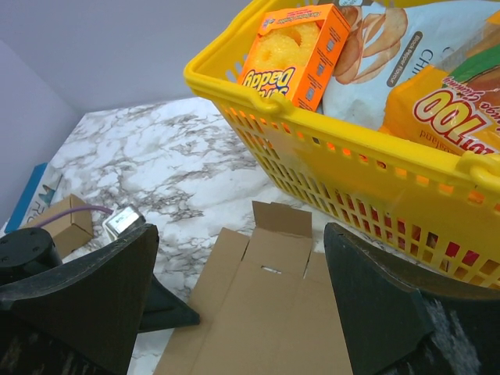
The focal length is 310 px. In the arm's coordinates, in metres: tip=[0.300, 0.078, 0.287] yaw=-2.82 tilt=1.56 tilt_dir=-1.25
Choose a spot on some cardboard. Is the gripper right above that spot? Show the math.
Cardboard: pixel (262, 297)
Going straight down, the gripper lands at: (327, 348)
Error right in the picture ≈ -0.075 m
Error up in the picture ≈ 0.068 m
Picture right, in the arm's axes = (cos(yaw), sin(yaw)) = (cos(-2.82), sin(-2.82)) = (-0.949, -0.316)
Picture up, in the arm's axes = (-sin(yaw), cos(yaw)) = (0.316, -0.949)
Move = error right × picture right + error up × picture up = -0.075 × (-0.949, -0.316) + 0.068 × (0.316, -0.949) = (0.093, -0.041) m
New position = tip + move = (0.300, 0.078) + (0.093, -0.041) = (0.393, 0.037) m
Distance to move = √(0.093² + (-0.041)²) = 0.102 m
Lined up (within 0.02 m)? 0.102 ≥ 0.02, so no
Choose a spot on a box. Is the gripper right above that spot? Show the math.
Box: pixel (302, 83)
Going straight down, the gripper lands at: (327, 348)
Error right in the picture ≈ 0.041 m (measured parallel to the ground, though from here the point appears left of the landing spot)
Error up in the picture ≈ 0.198 m
Picture right, in the arm's axes = (cos(yaw), sin(yaw)) = (cos(-2.82), sin(-2.82)) = (-0.949, -0.316)
Picture up, in the arm's axes = (-sin(yaw), cos(yaw)) = (0.316, -0.949)
Move = error right × picture right + error up × picture up = 0.041 × (-0.949, -0.316) + 0.198 × (0.316, -0.949) = (0.024, -0.201) m
New position = tip + move = (0.300, 0.078) + (0.024, -0.201) = (0.324, -0.123) m
Distance to move = √(0.024² + (-0.201)²) = 0.202 m
Lined up (within 0.02 m)? 0.202 ≥ 0.02, so no
